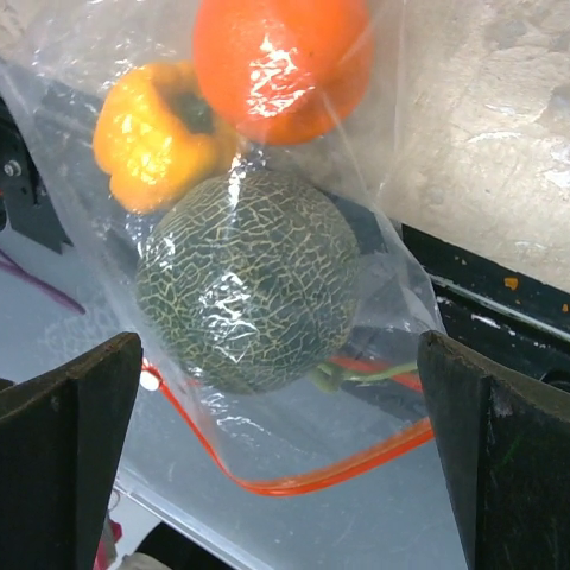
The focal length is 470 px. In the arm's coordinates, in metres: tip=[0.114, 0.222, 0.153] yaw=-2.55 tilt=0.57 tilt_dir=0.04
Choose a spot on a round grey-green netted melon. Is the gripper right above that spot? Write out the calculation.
Round grey-green netted melon: at (246, 276)
Spot straight below the gripper: (407, 186)
Error right in the image ≈ -0.043 m
Error up in the image ≈ -0.016 m
Image right, in the arm's axes = (cos(yaw), sin(yaw)) = (cos(-2.55), sin(-2.55)) = (-0.830, -0.558)
Image up, in the arm's axes = (-sin(yaw), cos(yaw)) = (0.558, -0.830)
Move = error right * image right + error up * image up = -0.043 * (-0.830, -0.558) + (-0.016) * (0.558, -0.830) = (0.027, 0.037) m
Goal = tip + move = (0.114, 0.222) + (0.027, 0.037) = (0.141, 0.259) m
Length of the move = sqrt(0.027^2 + 0.037^2) = 0.046 m
Lined up (within 0.02 m)? 0.046 >= 0.02, so no
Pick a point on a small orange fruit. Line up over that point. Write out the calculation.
Small orange fruit: at (283, 65)
Spot straight below the gripper: (407, 186)
Error right in the image ≈ -0.036 m
Error up in the image ≈ 0.069 m
Image right, in the arm's axes = (cos(yaw), sin(yaw)) = (cos(-2.55), sin(-2.55)) = (-0.830, -0.558)
Image up, in the arm's axes = (-sin(yaw), cos(yaw)) = (0.558, -0.830)
Move = error right * image right + error up * image up = -0.036 * (-0.830, -0.558) + 0.069 * (0.558, -0.830) = (0.068, -0.037) m
Goal = tip + move = (0.114, 0.222) + (0.068, -0.037) = (0.182, 0.185) m
Length of the move = sqrt(0.068^2 + (-0.037)^2) = 0.077 m
Lined up to begin with (within 0.02 m)? 0.077 >= 0.02, so no
